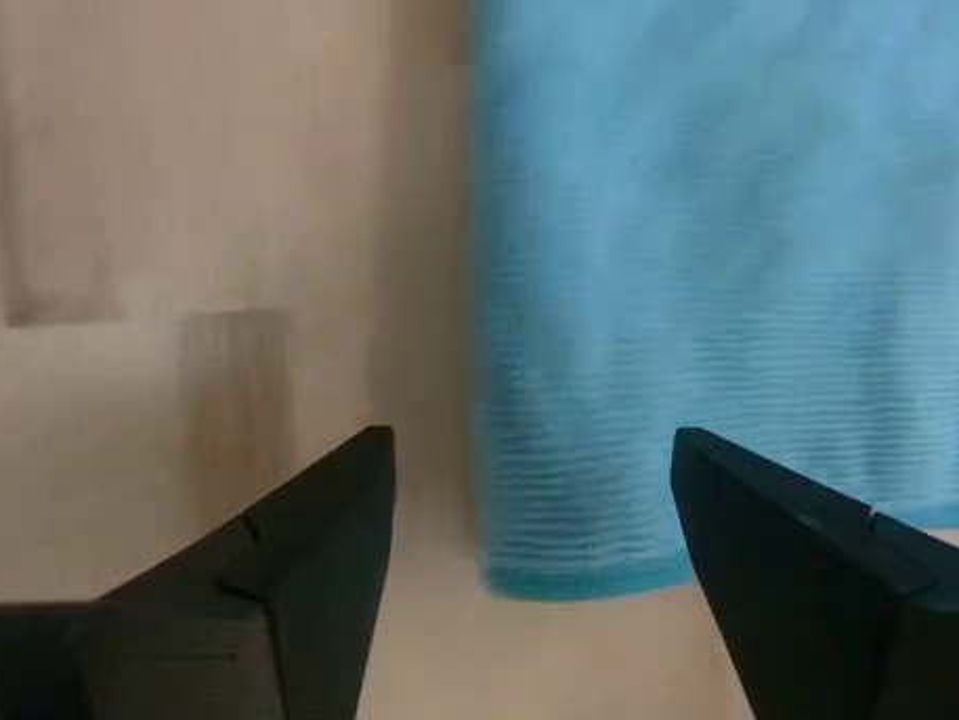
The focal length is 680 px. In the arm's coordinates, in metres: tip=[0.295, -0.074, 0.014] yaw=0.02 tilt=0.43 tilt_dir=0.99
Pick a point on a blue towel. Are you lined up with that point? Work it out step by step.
Blue towel: at (819, 162)
Where the gripper would land: (524, 439)
Offset right in the image ≈ 0.065 m
Offset up in the image ≈ 0.056 m
Image right, in the arm's axes = (cos(yaw), sin(yaw)) = (cos(0.02), sin(0.02)) = (1.000, 0.020)
Image up, in the arm's axes = (-sin(yaw), cos(yaw)) = (-0.020, 1.000)
Move = offset right × image right + offset up × image up = 0.065 × (1.000, 0.020) + 0.056 × (-0.020, 1.000) = (0.064, 0.057) m
Goal = tip + move = (0.295, -0.074) + (0.064, 0.057) = (0.359, -0.017) m
Length of the move = √(0.064² + 0.057²) = 0.086 m
Lined up (within 0.02 m)? 0.086 ≥ 0.02, so no
